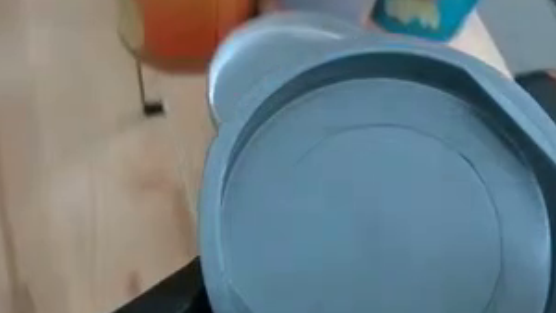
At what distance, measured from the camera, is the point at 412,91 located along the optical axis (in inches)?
4.16

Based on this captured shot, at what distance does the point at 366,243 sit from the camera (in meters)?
0.098

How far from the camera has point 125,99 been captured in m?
0.479

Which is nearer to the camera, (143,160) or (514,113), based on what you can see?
(514,113)

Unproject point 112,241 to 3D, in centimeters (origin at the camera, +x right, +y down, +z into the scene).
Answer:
(-11.0, 5.8, 42.0)

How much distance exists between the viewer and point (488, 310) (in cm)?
9.3

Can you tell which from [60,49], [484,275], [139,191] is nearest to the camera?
[484,275]

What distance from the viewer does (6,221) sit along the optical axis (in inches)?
16.48

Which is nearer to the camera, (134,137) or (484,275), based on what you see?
(484,275)

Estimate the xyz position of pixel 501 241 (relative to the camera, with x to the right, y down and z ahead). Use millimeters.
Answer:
(37, 14, 97)

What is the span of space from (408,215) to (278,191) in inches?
0.87

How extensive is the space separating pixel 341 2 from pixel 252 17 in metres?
0.047

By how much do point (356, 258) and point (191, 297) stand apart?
0.089 feet

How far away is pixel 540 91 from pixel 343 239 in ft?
5.378

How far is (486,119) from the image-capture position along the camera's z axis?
10.3 cm

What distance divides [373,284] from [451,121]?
0.032 meters

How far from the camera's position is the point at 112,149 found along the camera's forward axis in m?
0.456

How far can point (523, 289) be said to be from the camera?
94mm

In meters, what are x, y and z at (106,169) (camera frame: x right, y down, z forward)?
(-0.120, 0.010, 0.446)

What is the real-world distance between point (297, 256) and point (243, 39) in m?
0.121

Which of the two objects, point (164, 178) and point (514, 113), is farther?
point (164, 178)

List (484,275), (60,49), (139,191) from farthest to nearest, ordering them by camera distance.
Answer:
(60,49) > (139,191) > (484,275)

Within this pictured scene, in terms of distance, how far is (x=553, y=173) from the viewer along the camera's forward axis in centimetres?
9.7
